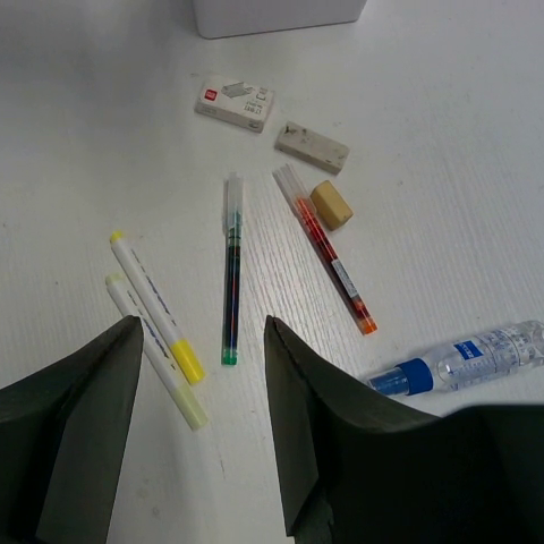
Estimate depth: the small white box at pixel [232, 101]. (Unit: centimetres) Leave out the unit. 34.3
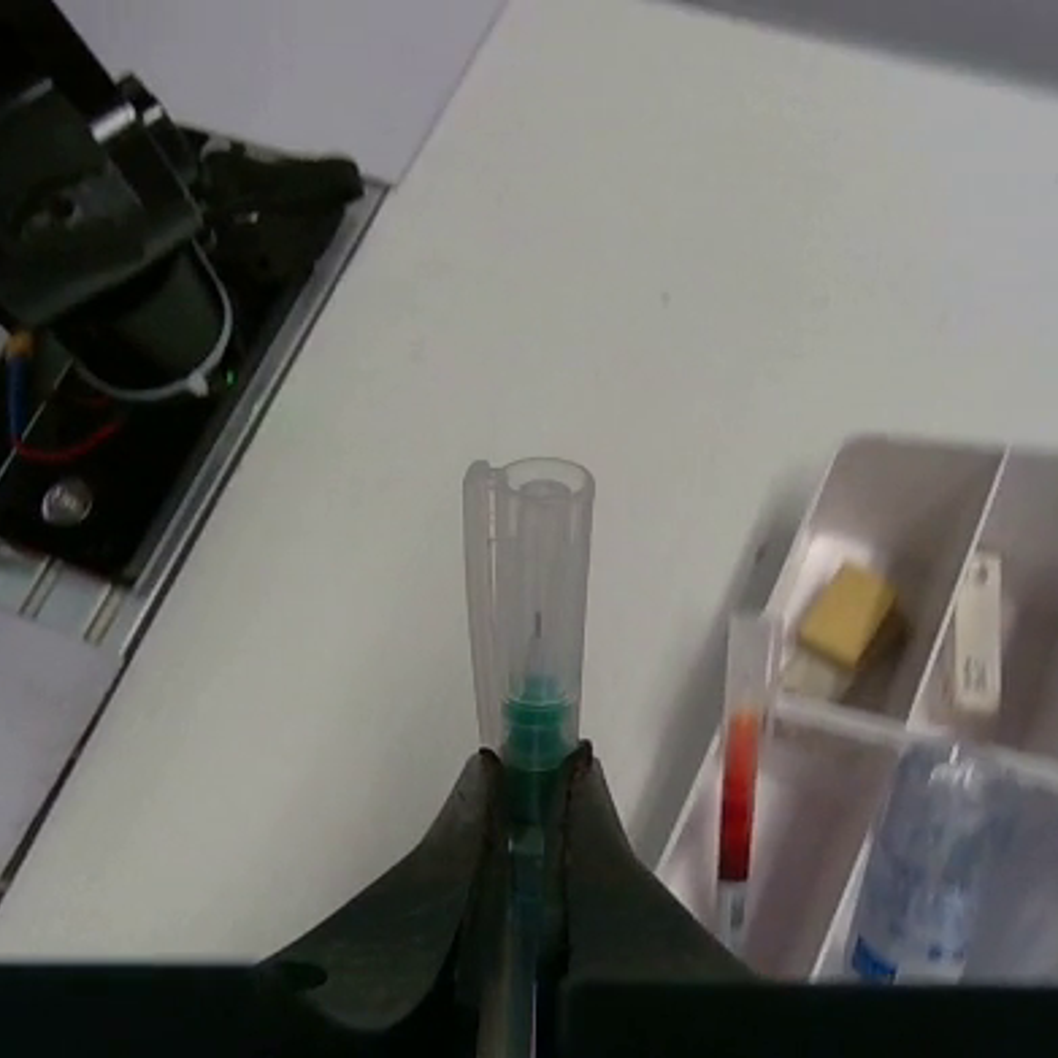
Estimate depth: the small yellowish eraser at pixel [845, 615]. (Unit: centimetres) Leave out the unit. 36.3
